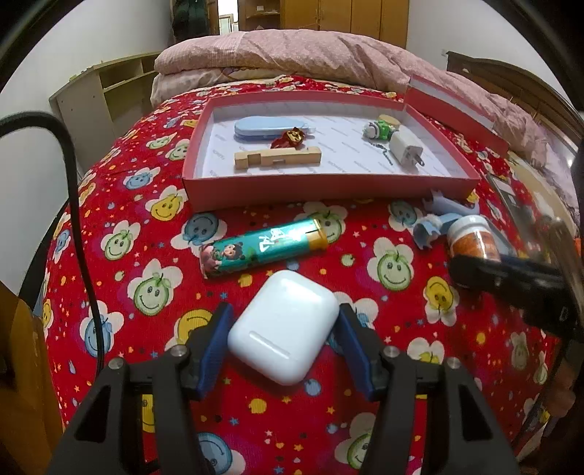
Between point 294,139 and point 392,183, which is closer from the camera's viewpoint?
point 392,183

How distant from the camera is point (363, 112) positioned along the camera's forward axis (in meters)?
0.254

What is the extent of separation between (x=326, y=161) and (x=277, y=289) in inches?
5.40

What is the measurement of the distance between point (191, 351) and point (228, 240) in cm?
7.5

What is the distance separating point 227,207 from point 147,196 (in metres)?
0.083

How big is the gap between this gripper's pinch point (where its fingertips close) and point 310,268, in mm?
30

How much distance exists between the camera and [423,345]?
10.8 centimetres

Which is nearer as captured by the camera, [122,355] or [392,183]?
[122,355]

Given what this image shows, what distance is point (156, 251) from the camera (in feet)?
0.464

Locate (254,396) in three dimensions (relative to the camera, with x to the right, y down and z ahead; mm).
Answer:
(-15, 76, 98)

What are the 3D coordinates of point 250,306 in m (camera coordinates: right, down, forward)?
(-0.016, 0.028, 0.108)

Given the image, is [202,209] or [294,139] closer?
[202,209]

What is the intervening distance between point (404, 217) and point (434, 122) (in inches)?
13.94

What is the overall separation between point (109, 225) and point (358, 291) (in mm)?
203

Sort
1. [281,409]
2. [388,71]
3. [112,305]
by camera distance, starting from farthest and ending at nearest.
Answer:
[388,71] → [112,305] → [281,409]

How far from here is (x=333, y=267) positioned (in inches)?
5.45

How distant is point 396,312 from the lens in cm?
12.1

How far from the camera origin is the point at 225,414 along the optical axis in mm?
91

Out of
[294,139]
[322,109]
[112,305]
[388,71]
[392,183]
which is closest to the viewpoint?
[112,305]

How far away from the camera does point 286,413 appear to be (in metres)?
0.093

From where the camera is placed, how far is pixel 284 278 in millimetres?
114

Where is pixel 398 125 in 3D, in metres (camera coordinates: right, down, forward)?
(0.154, -0.165, 0.235)

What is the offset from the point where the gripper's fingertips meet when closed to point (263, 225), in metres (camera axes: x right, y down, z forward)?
(-0.013, -0.052, 0.023)

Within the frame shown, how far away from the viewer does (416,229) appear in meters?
0.144

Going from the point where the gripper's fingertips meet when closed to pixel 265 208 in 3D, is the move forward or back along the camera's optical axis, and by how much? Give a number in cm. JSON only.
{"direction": "forward", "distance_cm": 3.2}

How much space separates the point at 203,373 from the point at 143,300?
0.081m

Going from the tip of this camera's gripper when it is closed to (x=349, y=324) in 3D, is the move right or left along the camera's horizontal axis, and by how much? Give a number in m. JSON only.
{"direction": "right", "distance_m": 0.031}
